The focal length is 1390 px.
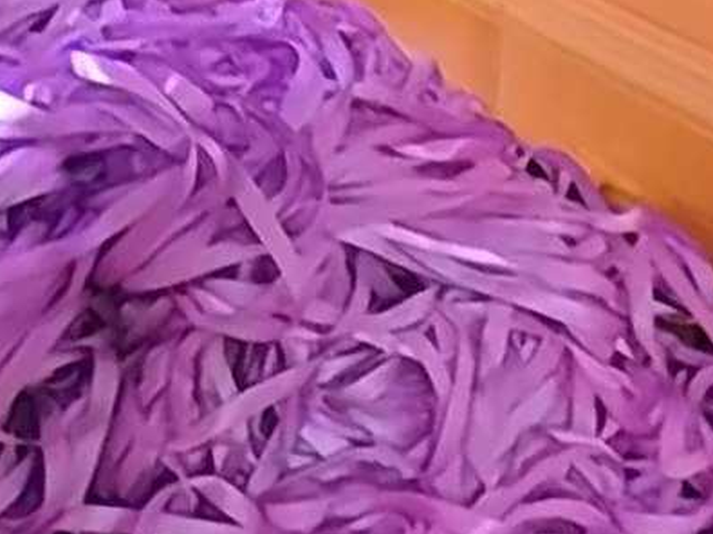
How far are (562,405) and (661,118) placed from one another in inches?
9.26

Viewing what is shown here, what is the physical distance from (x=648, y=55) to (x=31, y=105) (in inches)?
13.79

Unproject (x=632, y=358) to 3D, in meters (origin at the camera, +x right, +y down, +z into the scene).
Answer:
(0.122, 0.040, 0.615)

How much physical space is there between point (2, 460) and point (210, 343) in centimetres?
8.9

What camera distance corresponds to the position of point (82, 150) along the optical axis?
54.0 cm

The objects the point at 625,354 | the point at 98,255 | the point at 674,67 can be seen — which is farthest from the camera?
the point at 674,67

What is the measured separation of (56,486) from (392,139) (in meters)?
0.219

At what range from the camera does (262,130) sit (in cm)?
57.5

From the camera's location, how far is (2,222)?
1.739 ft

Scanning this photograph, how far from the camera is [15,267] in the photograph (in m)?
0.511

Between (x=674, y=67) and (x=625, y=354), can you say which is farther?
(x=674, y=67)

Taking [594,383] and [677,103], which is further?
[677,103]

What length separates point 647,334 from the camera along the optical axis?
2.041 feet

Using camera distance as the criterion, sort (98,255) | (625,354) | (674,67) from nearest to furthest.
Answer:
(98,255)
(625,354)
(674,67)

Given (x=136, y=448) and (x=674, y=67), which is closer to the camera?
(x=136, y=448)

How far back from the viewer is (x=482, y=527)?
521mm

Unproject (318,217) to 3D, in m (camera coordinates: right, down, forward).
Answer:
(-0.015, -0.020, 0.553)

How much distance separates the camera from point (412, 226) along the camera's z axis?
59.4 cm

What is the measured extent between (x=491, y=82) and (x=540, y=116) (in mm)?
61

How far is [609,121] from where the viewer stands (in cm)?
77.8

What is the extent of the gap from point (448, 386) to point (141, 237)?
0.441ft

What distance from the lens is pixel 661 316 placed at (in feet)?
2.117

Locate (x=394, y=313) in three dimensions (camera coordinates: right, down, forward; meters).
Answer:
(0.015, 0.019, 0.559)
